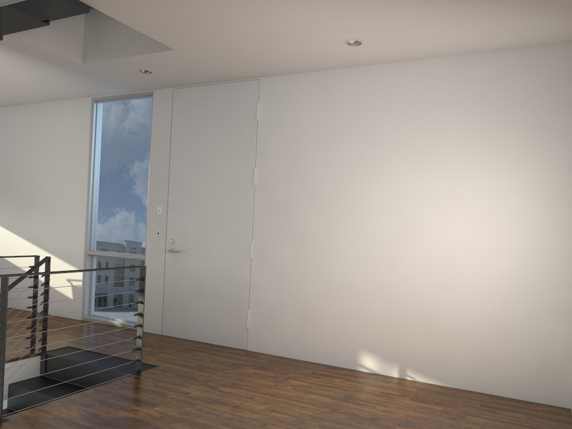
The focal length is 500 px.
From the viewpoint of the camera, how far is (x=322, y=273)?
3703mm

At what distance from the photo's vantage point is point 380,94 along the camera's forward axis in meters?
3.53

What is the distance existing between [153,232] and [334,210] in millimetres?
1754

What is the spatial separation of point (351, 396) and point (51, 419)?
165cm

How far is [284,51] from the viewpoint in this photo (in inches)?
132

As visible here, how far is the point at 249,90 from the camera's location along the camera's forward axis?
13.2 ft

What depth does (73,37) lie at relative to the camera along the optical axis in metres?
3.78

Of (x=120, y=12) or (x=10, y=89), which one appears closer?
(x=120, y=12)

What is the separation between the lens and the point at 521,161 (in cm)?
310

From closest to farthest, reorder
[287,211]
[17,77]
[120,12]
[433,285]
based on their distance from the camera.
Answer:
[120,12] < [433,285] < [287,211] < [17,77]

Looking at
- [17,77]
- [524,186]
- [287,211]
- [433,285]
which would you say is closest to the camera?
[524,186]

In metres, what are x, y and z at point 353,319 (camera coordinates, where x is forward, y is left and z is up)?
(3.58, -0.49, -0.66)

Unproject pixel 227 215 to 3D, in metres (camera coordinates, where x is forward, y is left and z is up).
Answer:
(4.10, 0.48, 0.10)

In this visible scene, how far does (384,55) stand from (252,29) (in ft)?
3.06

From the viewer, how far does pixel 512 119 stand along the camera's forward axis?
3131mm

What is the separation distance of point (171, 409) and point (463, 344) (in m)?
1.88

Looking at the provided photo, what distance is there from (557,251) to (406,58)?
5.22 ft

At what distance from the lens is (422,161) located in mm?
3382

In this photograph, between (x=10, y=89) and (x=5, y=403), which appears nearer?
(x=5, y=403)

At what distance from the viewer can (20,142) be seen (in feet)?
17.6

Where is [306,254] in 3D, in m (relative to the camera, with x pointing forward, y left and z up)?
(3.76, -0.16, -0.21)

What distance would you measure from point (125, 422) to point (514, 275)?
7.92 feet

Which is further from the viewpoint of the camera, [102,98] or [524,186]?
[102,98]
